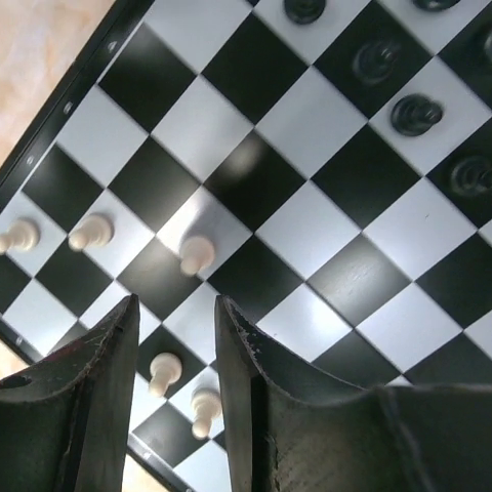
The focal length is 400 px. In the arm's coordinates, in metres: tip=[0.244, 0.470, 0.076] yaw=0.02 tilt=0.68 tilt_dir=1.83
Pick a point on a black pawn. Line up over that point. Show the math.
Black pawn: pixel (416, 113)
Where the gripper would land: (195, 273)
Offset right in the image ≈ 0.082 m
Offset up in the image ≈ 0.070 m
Image right, in the arm's axes = (cos(yaw), sin(yaw)) = (cos(0.02), sin(0.02)) = (1.000, 0.020)
Image up, in the arm's axes = (-sin(yaw), cos(yaw)) = (-0.020, 1.000)
Move = offset right * image right + offset up * image up = 0.082 * (1.000, 0.020) + 0.070 * (-0.020, 1.000) = (0.081, 0.072) m
Goal = tip + move = (0.244, 0.470) + (0.081, 0.072) = (0.325, 0.542) m
Length of the move = sqrt(0.081^2 + 0.072^2) = 0.108 m
Lined up already (within 0.02 m)? 0.108 >= 0.02, so no
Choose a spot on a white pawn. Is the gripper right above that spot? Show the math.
White pawn: pixel (22, 236)
Where the gripper would land: (195, 273)
Offset right in the image ≈ -0.083 m
Offset up in the image ≈ 0.016 m
Image right, in the arm's axes = (cos(yaw), sin(yaw)) = (cos(0.02), sin(0.02)) = (1.000, 0.020)
Image up, in the arm's axes = (-sin(yaw), cos(yaw)) = (-0.020, 1.000)
Move = offset right * image right + offset up * image up = -0.083 * (1.000, 0.020) + 0.016 * (-0.020, 1.000) = (-0.083, 0.014) m
Goal = tip + move = (0.244, 0.470) + (-0.083, 0.014) = (0.161, 0.484) m
Length of the move = sqrt((-0.083)^2 + 0.014^2) = 0.084 m
Lined up (within 0.02 m)? 0.084 >= 0.02, so no
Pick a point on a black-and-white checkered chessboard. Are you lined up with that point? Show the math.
Black-and-white checkered chessboard: pixel (227, 125)
Where the gripper would land: (195, 273)
Offset right in the image ≈ 0.013 m
Offset up in the image ≈ 0.067 m
Image right, in the arm's axes = (cos(yaw), sin(yaw)) = (cos(0.02), sin(0.02)) = (1.000, 0.020)
Image up, in the arm's axes = (-sin(yaw), cos(yaw)) = (-0.020, 1.000)
Move = offset right * image right + offset up * image up = 0.013 * (1.000, 0.020) + 0.067 * (-0.020, 1.000) = (0.012, 0.067) m
Goal = tip + move = (0.244, 0.470) + (0.012, 0.067) = (0.256, 0.537) m
Length of the move = sqrt(0.012^2 + 0.067^2) = 0.068 m
Lined up (within 0.02 m)? 0.068 >= 0.02, so no
